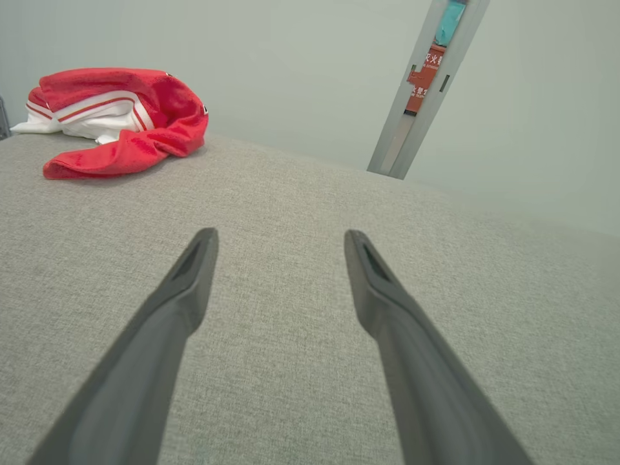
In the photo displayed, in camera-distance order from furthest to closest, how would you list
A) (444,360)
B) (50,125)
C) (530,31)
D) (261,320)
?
(530,31) > (50,125) > (261,320) > (444,360)

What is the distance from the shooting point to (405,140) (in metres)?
0.77

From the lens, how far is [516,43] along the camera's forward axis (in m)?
0.64

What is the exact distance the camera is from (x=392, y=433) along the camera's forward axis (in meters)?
0.19

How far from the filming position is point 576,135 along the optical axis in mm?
749

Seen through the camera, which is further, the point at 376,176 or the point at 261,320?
the point at 376,176

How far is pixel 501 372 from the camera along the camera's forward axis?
0.24 meters

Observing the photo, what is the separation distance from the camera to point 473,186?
0.83 m

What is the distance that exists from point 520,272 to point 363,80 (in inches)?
20.10

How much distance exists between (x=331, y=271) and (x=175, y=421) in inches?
6.14

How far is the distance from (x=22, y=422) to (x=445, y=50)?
0.82m

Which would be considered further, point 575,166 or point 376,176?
point 575,166

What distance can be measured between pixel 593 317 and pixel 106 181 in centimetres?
49.0

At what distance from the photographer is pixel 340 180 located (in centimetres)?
42.1

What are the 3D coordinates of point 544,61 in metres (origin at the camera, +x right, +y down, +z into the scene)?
(0.473, -0.345, 0.661)

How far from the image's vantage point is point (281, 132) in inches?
29.53

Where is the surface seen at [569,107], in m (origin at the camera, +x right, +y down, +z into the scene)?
(0.555, -0.269, 0.713)

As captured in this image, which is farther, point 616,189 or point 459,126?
point 616,189

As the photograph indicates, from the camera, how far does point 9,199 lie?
0.24m

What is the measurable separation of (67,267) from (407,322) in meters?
0.23

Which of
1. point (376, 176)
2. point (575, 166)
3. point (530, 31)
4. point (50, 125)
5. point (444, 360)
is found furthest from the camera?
point (575, 166)

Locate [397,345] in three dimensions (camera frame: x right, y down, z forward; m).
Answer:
(0.019, 0.025, 0.072)

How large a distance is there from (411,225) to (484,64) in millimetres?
513
